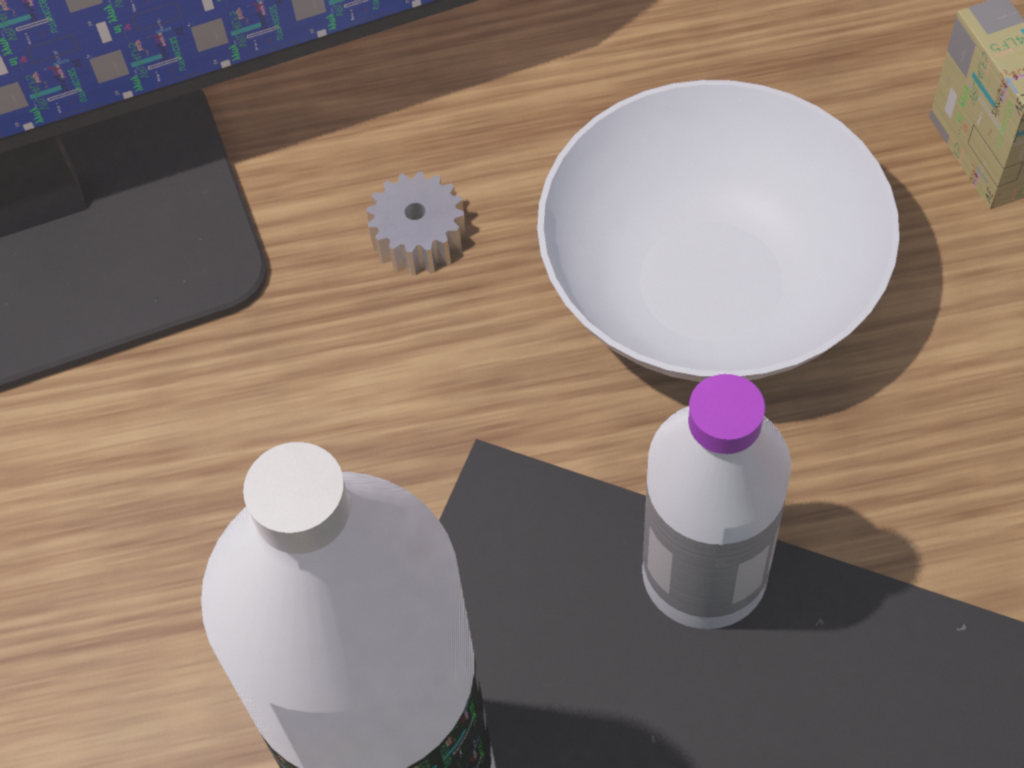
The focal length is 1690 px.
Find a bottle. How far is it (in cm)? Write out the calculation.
Pixel: (714, 504)
Edges: (646, 497), (783, 505)
Size in pixels = sqrt((783 - 646)**2 + (505 - 497)**2) = 137 px
True size ~ 5.9 cm
Depth = focal length * true size / size in pixels = 1690 * 5.9 / 137 = 72.8 cm
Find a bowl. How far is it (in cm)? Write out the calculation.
Pixel: (718, 229)
Edges: (539, 237), (897, 223)
Size in pixels = sqrt((897 - 539)**2 + (237 - 223)**2) = 358 px
True size ~ 17.9 cm
Depth = focal length * true size / size in pixels = 1690 * 17.9 / 358 = 84.5 cm
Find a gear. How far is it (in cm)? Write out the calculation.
Pixel: (416, 223)
Edges: (369, 229), (464, 218)
Size in pixels = sqrt((464 - 369)**2 + (229 - 218)**2) = 96 px
True size ~ 5.1 cm
Depth = focal length * true size / size in pixels = 1690 * 5.1 / 96 = 89.8 cm
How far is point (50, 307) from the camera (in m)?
0.90
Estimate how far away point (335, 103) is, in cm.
97.4
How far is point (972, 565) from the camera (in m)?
0.82
